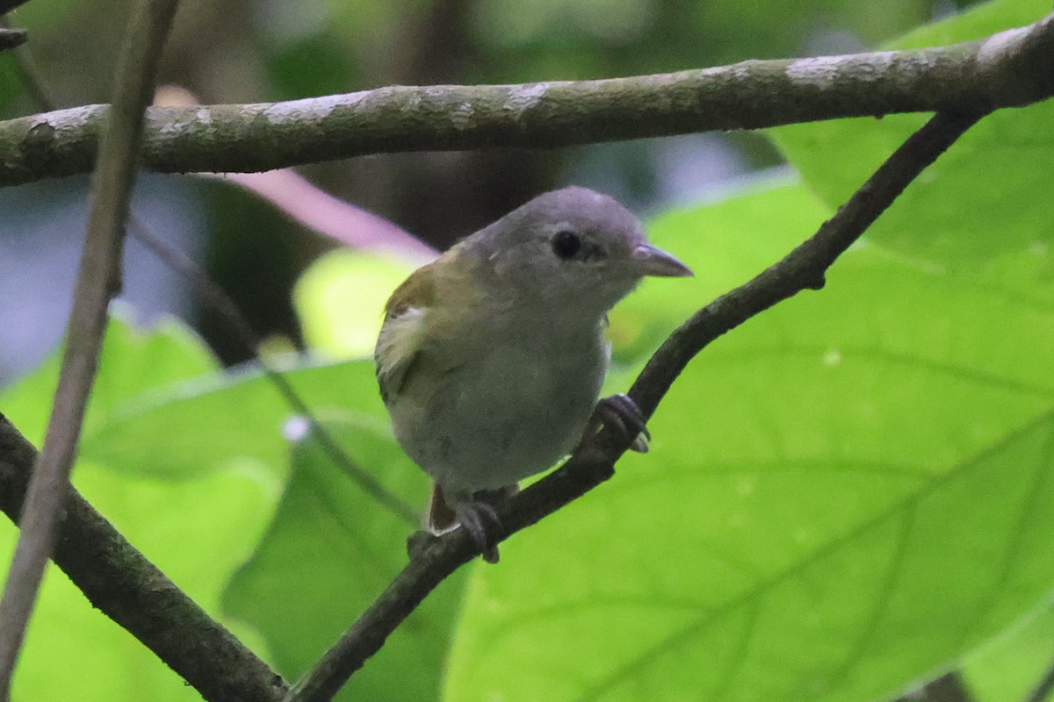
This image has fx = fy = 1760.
(1) Which is further off, the surface at (255,597) or the surface at (839,152)?
Solution: the surface at (255,597)
(2) Can you estimate how far the bird near (510,351) is from the surface at (610,245), in millimeters? Write numbers in words.
Solution: thirty-three millimetres
(3) Please report the distance between the lens and the bird near (510,351). Report lengths in millimeters. Write numbers in words.
Solution: three hundred ninety-six millimetres
(4) How far apart, point to point, are the surface at (255,597) and the surface at (927,504), in millimeters? Write numbers in words.
Solution: one hundred fifty-five millimetres
(5) From where this photo was taken, how far away is the surface at (610,245), in millimeters? Write numbers in words.
Solution: three hundred ninety-five millimetres
